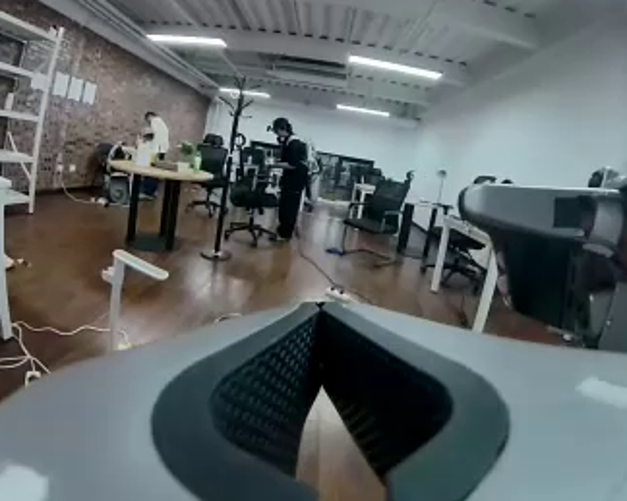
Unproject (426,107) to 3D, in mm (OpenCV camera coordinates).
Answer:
(2296, -2739, 5074)

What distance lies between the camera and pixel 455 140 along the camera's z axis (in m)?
4.361

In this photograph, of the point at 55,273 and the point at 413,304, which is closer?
the point at 55,273

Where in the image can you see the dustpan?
[140,264]

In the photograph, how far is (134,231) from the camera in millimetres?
2609

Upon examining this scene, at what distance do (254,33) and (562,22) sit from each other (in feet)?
13.497

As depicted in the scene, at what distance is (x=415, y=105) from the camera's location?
4.956 meters

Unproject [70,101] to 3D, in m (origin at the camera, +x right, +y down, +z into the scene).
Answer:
(-3.378, -1.795, 2.942)

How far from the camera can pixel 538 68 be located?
222.2 cm

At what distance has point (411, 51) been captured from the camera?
3593mm

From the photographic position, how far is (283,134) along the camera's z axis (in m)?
3.288

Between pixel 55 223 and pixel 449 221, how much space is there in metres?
3.869

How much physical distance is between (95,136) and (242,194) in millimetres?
2790

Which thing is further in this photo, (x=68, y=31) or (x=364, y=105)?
(x=364, y=105)

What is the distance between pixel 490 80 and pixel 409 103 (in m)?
1.922

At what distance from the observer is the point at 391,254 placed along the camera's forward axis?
3965 millimetres

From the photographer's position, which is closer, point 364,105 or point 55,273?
point 55,273

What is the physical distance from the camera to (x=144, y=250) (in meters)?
2.516
